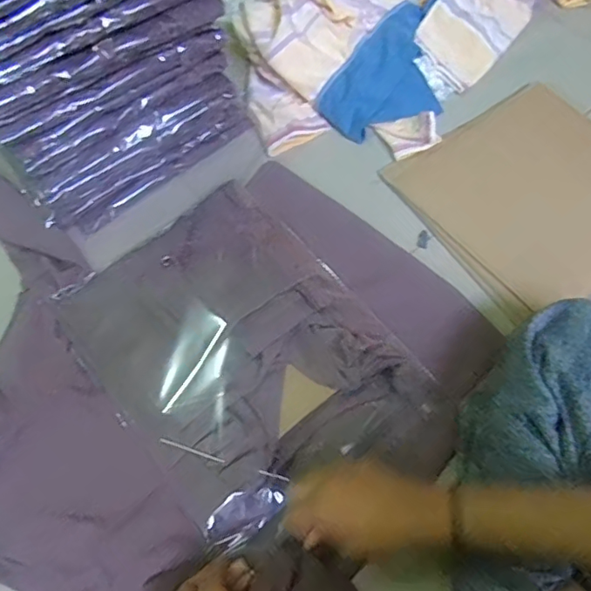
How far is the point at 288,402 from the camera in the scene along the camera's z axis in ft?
1.698

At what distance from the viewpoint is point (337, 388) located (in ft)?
1.712

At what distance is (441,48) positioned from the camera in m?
0.723

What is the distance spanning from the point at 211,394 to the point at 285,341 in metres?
0.093

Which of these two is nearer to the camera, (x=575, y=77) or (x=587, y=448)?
(x=587, y=448)

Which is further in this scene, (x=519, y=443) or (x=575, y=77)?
(x=575, y=77)

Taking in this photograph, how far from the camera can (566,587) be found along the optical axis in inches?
15.02

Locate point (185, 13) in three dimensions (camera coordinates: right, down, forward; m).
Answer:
(-0.111, -0.285, 0.526)

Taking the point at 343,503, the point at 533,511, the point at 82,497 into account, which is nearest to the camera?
the point at 533,511

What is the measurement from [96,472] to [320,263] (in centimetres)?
31.0

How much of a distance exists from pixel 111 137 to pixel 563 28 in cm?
65.1

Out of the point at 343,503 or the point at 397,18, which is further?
the point at 397,18

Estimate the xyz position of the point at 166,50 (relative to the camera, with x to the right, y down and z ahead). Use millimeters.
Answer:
(-136, -257, 547)

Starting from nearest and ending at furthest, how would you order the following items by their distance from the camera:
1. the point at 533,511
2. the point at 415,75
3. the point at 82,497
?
the point at 533,511, the point at 82,497, the point at 415,75

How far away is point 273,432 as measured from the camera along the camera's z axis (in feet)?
1.649

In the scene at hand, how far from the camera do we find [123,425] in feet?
1.677

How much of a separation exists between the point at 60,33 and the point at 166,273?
244 mm

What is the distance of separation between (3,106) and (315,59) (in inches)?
14.89

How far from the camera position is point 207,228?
58.8 centimetres

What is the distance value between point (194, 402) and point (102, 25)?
14.35 inches

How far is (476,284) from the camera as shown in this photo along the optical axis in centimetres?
59.0

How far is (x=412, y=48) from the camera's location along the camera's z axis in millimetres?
713

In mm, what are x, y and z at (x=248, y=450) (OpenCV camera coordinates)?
(-44, 146, 492)
